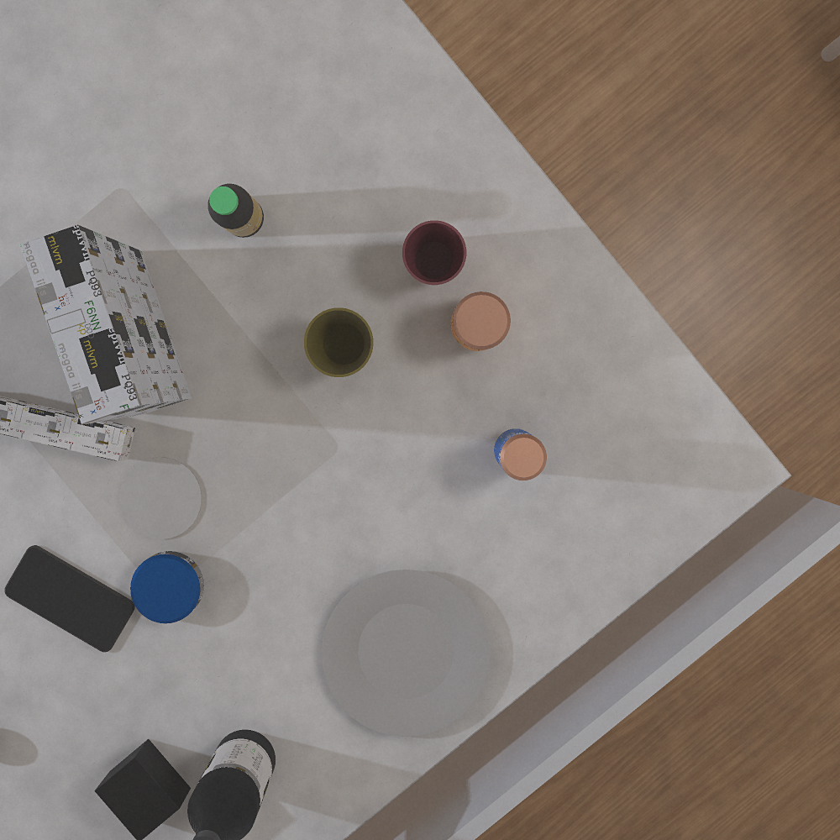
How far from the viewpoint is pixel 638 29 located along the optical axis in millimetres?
2455

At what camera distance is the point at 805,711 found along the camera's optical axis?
98.77 inches

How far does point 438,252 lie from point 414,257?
31 millimetres

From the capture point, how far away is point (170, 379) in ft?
4.873

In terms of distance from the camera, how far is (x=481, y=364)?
157.7 cm

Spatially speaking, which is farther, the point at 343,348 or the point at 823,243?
the point at 823,243

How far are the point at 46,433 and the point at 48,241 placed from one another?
12.98 inches

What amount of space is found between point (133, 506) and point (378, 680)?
0.372 m

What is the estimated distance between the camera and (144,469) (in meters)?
1.579

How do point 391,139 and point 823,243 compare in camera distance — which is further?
point 823,243

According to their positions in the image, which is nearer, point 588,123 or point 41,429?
point 41,429

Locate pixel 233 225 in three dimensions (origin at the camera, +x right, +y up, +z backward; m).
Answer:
(-0.211, 0.221, -1.457)

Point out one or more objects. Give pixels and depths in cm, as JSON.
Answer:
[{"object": "phone", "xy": [69, 598], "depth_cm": 158.3}, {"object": "bottle", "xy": [235, 210], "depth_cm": 143.1}]

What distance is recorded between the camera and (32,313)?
1.576m

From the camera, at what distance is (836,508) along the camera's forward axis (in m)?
1.517

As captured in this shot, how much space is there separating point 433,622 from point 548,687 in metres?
0.236

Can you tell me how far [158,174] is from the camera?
156.9 centimetres

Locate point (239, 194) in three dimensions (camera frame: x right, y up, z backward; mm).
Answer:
(-202, 253, -1439)
